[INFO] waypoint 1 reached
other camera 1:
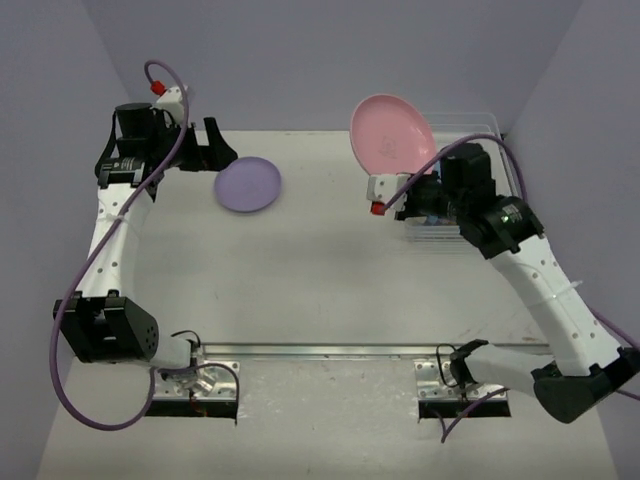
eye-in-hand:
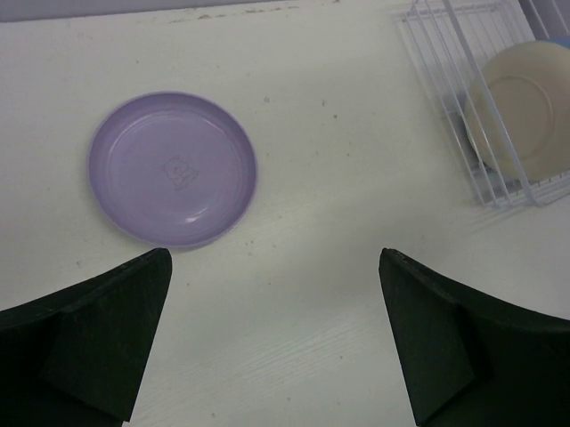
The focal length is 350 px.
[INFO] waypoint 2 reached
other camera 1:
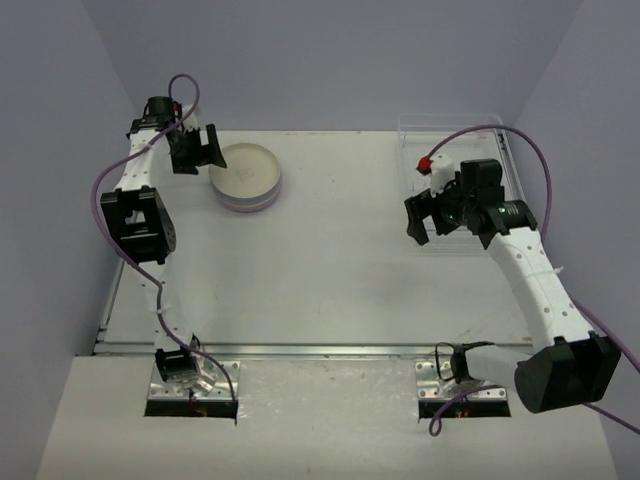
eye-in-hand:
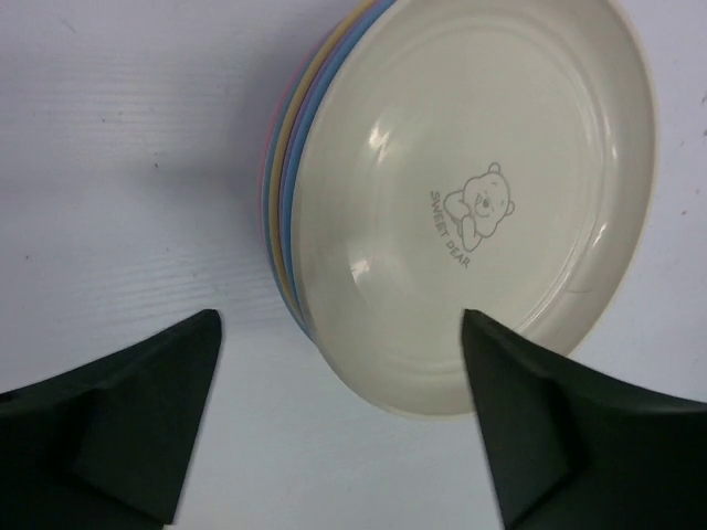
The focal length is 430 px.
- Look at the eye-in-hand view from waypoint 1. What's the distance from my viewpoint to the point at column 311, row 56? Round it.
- roughly 55 cm
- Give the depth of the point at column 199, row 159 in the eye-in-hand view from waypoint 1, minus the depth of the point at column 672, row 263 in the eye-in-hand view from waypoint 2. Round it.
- 8 cm
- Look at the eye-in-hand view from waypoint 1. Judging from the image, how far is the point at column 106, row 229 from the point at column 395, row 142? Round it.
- roughly 44 cm
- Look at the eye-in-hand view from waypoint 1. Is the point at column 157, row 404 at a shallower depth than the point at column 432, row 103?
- yep
